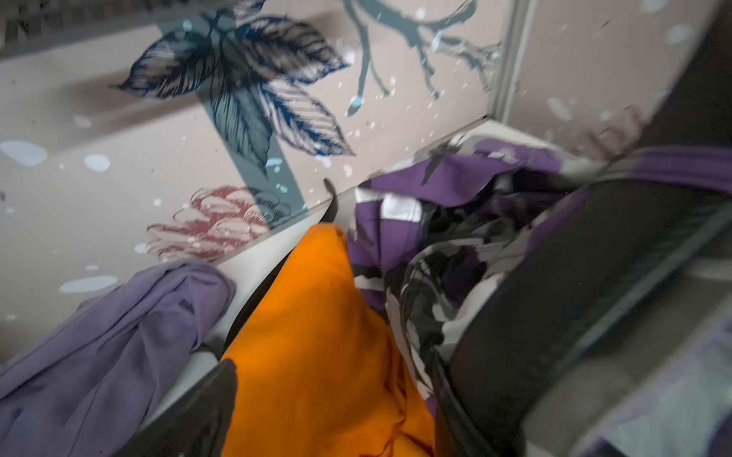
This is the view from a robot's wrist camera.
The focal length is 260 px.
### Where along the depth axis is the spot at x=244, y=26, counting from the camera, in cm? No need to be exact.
I'd estimate 36 cm.

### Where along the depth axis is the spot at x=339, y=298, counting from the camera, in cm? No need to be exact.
I'd estimate 30 cm.

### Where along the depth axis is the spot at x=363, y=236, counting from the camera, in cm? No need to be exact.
I'd estimate 26 cm.

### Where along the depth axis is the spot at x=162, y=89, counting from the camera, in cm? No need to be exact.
I'd estimate 35 cm.

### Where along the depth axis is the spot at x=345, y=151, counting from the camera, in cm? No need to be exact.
I'd estimate 55 cm.

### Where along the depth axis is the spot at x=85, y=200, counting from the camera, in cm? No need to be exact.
I'd estimate 36 cm.

